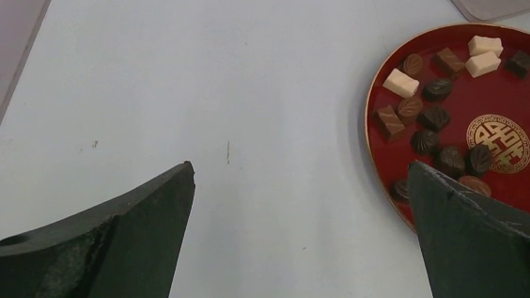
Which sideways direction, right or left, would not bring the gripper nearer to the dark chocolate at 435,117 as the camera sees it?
Left.
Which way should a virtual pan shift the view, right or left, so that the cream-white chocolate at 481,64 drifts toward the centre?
Right.
